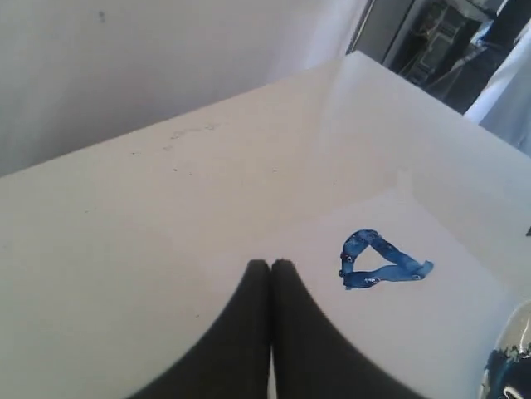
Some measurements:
Question: gap between jaw tips and the paper @ (x=431, y=316)? I need it in inches.
Answer: 12.6 inches.

Question: How much do the fingers need to go left or right to get in line with the blue triangle @ (x=382, y=276)? I need it in inches.
Answer: Right by 4.5 inches.

Question: Along the gripper's pointing direction, how far is the fingertip plane from the blue triangle @ (x=382, y=276)? I need it in inches.
Answer: 9.5 inches.

